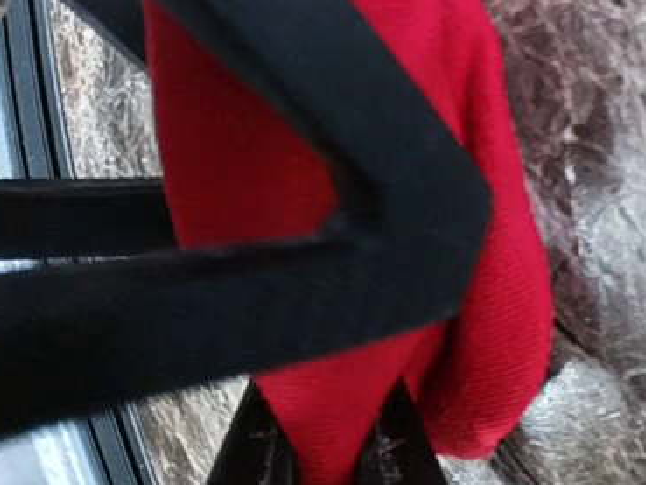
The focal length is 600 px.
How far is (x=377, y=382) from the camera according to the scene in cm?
6.5

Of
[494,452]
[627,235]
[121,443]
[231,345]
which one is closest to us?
[231,345]

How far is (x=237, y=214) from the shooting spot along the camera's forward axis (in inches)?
2.41

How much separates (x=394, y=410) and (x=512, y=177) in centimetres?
3.2

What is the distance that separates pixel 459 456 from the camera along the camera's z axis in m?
0.086

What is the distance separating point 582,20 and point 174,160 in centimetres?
5.1

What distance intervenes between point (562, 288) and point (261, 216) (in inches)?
1.66

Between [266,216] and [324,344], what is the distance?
15mm

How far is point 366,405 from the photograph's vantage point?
0.214 feet

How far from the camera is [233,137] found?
57 millimetres

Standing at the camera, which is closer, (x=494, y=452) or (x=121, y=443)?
(x=494, y=452)

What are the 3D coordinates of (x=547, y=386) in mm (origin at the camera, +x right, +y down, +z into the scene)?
(32, 21, 81)

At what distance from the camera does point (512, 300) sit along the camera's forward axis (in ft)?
0.236

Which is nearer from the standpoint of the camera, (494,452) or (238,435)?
(238,435)

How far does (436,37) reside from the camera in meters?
0.061

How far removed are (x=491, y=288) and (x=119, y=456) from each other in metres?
0.169

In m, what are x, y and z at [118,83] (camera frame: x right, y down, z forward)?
(-0.051, -0.039, 0.140)

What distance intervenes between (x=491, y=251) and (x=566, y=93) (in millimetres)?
22

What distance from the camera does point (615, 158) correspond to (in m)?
0.067

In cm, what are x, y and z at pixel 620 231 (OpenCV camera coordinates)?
(3.7, -0.1, 6.9)

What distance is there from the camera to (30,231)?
0.264 ft

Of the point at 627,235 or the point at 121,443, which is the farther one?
the point at 121,443

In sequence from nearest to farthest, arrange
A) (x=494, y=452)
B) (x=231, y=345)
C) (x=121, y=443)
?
(x=231, y=345), (x=494, y=452), (x=121, y=443)
